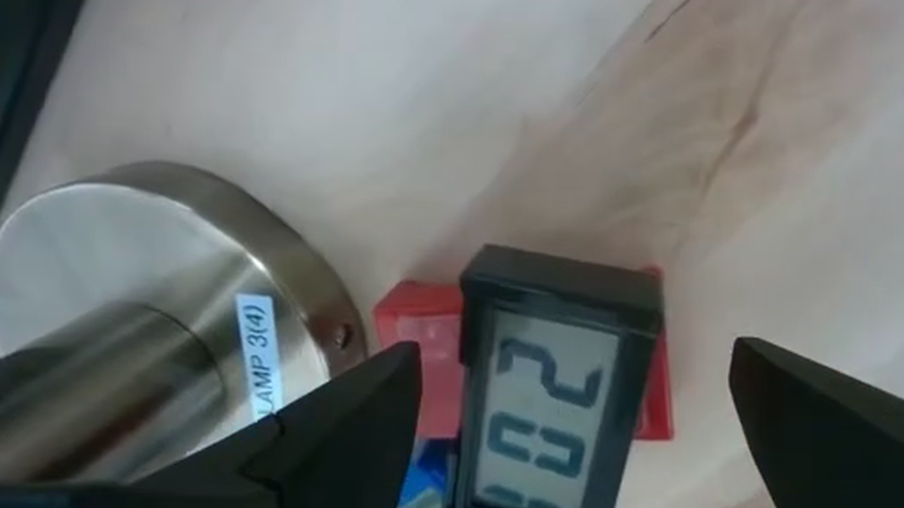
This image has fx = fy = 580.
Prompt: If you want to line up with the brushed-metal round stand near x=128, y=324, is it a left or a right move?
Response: left

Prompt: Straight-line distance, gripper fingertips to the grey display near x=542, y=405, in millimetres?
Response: 11

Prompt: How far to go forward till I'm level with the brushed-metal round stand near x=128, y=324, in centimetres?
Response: 1.8

